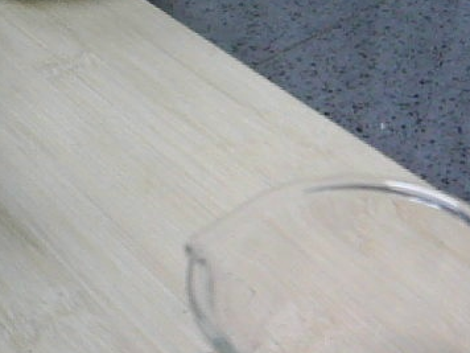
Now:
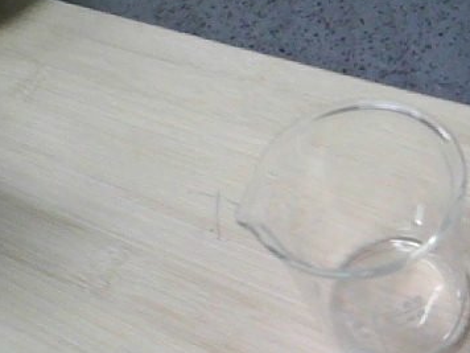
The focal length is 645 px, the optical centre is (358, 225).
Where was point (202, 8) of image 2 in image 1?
[287, 57]
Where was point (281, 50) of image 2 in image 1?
[359, 130]
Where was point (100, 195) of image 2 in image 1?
[83, 217]
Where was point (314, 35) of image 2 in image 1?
[401, 126]
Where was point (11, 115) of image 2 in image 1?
[26, 90]
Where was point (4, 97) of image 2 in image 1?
[29, 68]
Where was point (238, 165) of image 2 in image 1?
[262, 242]
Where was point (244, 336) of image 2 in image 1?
out of view
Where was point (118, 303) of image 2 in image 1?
out of view
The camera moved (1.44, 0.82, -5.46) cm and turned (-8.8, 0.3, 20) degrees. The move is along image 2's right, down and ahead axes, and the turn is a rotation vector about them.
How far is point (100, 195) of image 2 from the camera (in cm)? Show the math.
Same point in image 1: (83, 217)
Lens distortion: small
With the camera's turn undone = (83, 217) rotated by (8.8, -0.3, -20) degrees = (75, 215)
Disparity in x = 75 - 100 = -25 px
Pixels from centre = 75 - 358 = -283 px
Depth = (focal length · move right - pixels from centre · move ahead) / disparity = (645 · 1.44 - (-283) · (-5.46)) / (-25) = (928.8 - 1545.18) / (-25) = -616.38 / (-25) = 24.7 cm
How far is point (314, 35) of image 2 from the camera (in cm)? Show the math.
Same point in image 1: (401, 126)
Lens distortion: small
With the camera's turn undone = (401, 126) rotated by (8.8, -0.3, -20) degrees = (344, 15)
Disparity in x = 344 - 314 = 30 px
Pixels from centre = 344 - 358 = -14 px
Depth = (focal length · move right - pixels from centre · move ahead) / disparity = (645 · 1.44 - (-14) · (-5.46)) / 30 = (928.8 - 76.44) / 30 = 852.36 / 30 = 28.4 cm
